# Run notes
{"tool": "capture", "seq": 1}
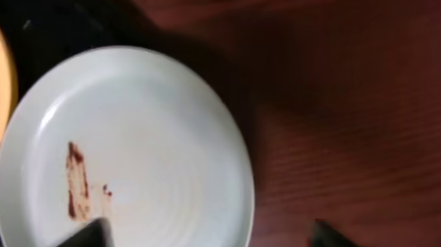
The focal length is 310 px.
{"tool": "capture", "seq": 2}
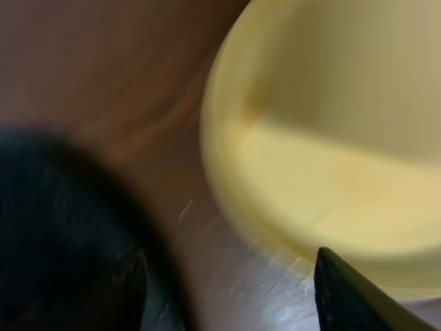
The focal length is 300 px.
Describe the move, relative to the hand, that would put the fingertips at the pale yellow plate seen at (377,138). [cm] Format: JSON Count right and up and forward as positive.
{"right_cm": 8.5, "up_cm": 1.5, "forward_cm": 8.8}

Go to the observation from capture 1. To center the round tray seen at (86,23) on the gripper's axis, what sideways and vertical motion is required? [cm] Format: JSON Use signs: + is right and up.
{"right_cm": -9.5, "up_cm": 5.0}

